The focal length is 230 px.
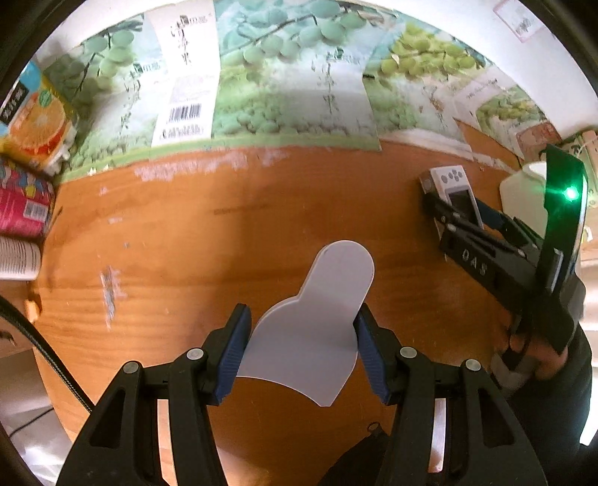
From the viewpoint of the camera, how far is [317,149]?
0.608 ft

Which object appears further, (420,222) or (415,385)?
(420,222)

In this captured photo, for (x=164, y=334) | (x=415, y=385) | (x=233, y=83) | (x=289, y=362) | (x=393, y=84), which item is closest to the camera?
(x=415, y=385)

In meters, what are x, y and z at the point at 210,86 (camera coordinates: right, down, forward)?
(-0.090, -0.164, 0.175)

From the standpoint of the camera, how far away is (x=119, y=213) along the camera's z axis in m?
0.154

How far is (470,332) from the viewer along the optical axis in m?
0.198

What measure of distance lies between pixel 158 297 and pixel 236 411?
0.375ft

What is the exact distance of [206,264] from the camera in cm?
16.3

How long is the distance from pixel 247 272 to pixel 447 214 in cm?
16.8

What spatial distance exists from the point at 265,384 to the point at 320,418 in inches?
2.47

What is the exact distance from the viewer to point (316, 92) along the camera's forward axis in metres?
0.191

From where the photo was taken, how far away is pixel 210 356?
7.3cm

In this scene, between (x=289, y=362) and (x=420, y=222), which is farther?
(x=420, y=222)

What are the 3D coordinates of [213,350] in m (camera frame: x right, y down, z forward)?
(-0.032, 0.038, 0.077)

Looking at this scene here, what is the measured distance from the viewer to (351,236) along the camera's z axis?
0.600ft

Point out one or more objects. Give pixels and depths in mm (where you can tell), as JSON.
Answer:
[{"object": "orange wooden table", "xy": [187, 231], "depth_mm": 163}, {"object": "orange juice carton", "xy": [36, 123]}, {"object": "pink box", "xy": [22, 202]}]

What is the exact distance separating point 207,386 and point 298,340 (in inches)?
1.87

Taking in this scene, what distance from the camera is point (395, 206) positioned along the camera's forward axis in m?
0.193
